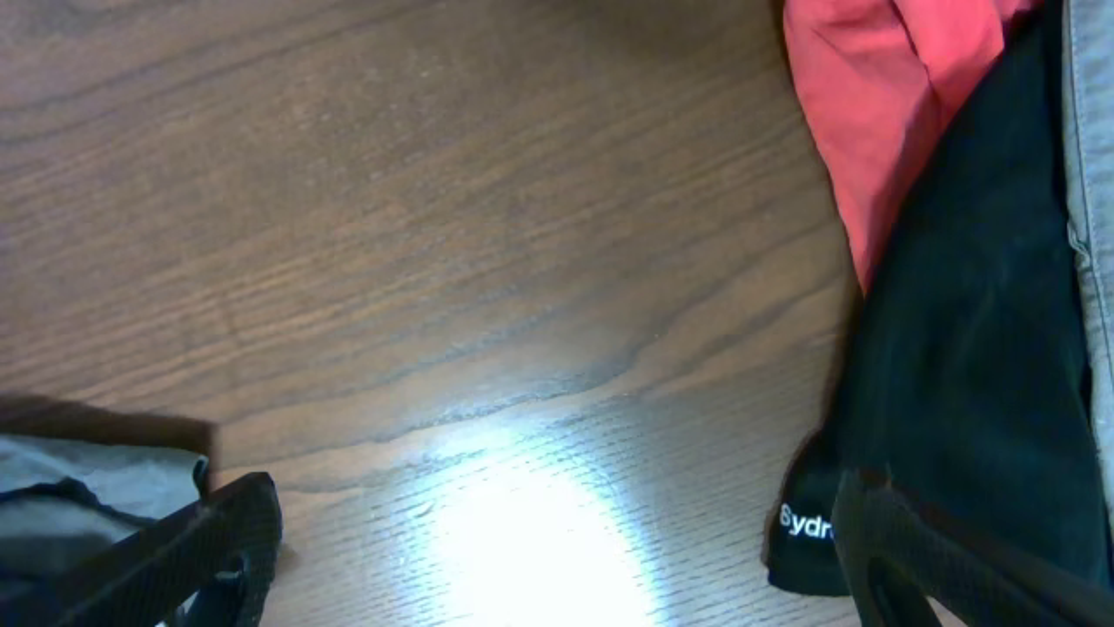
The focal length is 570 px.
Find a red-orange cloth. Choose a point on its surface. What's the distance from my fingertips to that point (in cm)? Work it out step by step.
Where the fingertips would meet: pixel (550, 518), depth ≈ 9.5 cm
Red-orange cloth: pixel (892, 58), depth ≈ 22.2 cm
Forward = object depth - fingertip depth = 22.2 - 9.5 = 12.7 cm
Right of the fingertips ≈ 13.5 cm
Down from the fingertips ≈ -13.5 cm
Straight-line distance = √(forward² + right² + down²) = √(12.7² + 13.5² + (-13.5)²) = 22.9 cm
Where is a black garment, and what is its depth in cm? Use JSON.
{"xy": [958, 417], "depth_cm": 23.4}
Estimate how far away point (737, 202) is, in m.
0.24
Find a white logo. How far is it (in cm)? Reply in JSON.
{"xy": [813, 525], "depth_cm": 25.0}
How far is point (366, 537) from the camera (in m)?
0.27
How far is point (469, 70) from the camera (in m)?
0.24
